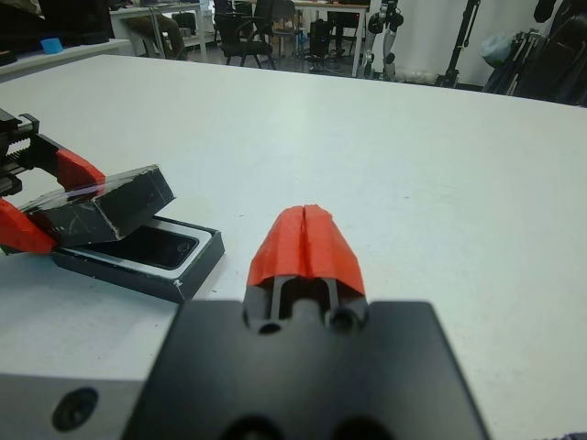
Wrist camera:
[INFO] the lid near (110, 206) depth (from camera): 144 millimetres.
[INFO] the box near (199, 266) depth (from camera): 167 millimetres.
[INFO] point (354, 166) depth (from camera): 292 millimetres.
[INFO] point (382, 101) depth (from camera): 462 millimetres.
